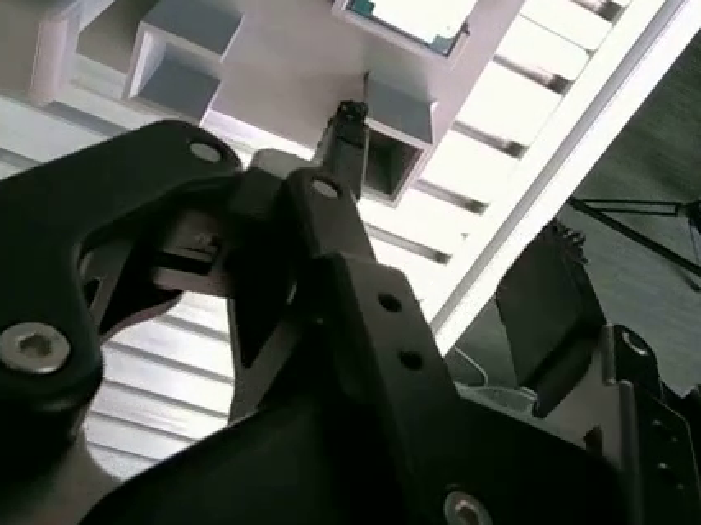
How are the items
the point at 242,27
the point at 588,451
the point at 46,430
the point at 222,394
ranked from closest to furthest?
the point at 46,430
the point at 588,451
the point at 242,27
the point at 222,394

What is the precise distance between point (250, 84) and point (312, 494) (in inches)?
10.45

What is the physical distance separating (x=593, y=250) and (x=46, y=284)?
148.7 centimetres

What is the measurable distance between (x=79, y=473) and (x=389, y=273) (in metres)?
0.05

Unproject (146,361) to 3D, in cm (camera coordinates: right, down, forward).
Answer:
(-13.5, 6.6, 44.8)

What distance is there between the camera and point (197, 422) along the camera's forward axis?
48.9 cm

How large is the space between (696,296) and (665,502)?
5.352 ft

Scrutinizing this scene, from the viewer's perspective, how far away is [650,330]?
1.59 metres

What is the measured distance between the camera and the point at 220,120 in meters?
0.33

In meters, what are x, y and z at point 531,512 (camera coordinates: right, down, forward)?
(0.021, 0.029, 0.073)

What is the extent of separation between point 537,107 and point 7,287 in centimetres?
28.3

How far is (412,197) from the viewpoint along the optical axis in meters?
0.35

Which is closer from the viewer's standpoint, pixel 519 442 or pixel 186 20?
pixel 519 442

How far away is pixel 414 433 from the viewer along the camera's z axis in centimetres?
6.9

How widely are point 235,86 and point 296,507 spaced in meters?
0.27

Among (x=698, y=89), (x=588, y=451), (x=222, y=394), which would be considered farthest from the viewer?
(x=698, y=89)

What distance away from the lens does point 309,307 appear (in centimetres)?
9.1

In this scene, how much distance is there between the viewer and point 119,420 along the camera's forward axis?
49.3 cm

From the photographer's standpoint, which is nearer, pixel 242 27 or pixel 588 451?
pixel 588 451

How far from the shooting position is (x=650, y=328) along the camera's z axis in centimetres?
158.4

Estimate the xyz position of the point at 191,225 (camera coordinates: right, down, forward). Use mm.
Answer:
(-25, -6, 103)

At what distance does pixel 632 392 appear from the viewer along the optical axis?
0.10 m

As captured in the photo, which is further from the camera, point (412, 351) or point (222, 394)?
point (222, 394)
